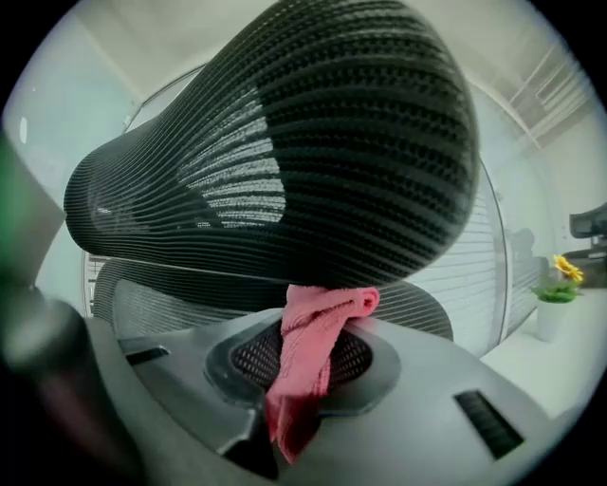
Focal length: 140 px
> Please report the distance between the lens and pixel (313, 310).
Close to 80 mm.
